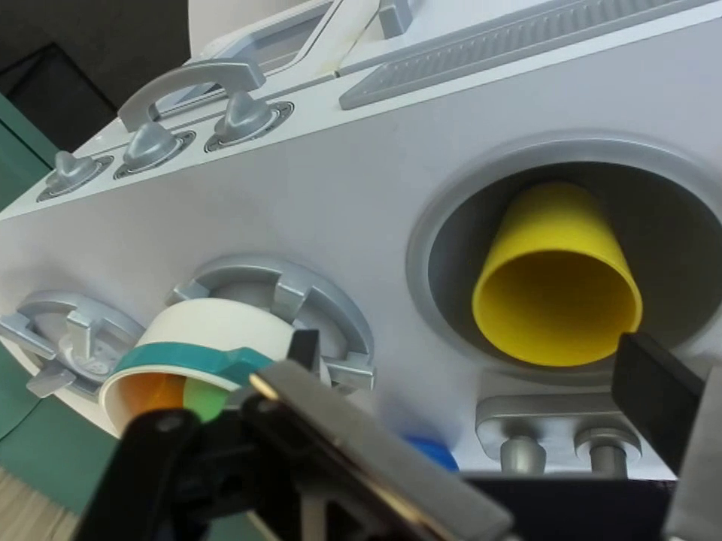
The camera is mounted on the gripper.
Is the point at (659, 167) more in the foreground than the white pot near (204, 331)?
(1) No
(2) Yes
(2) Yes
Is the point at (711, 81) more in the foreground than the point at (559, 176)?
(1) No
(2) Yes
(2) Yes
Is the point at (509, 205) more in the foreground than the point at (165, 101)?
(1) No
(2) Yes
(2) Yes
